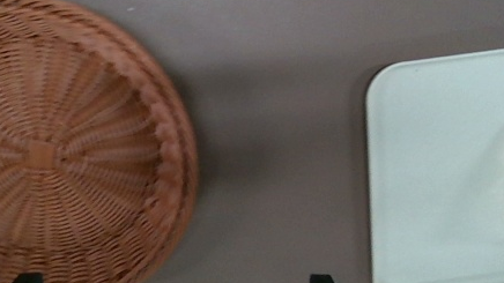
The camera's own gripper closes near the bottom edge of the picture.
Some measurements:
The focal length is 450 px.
Q: The basket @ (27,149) — how far ahead of the fingertips along the approach axis? I need it in cm. Leave out the unit.
A: 26.9
Q: How much further along its pointing direction must the tool tip go to reach the level of the tray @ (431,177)? I need it in cm. Leave out the unit.
A: 28.7
Q: Which way is the tray from the gripper, left or right?
A: right
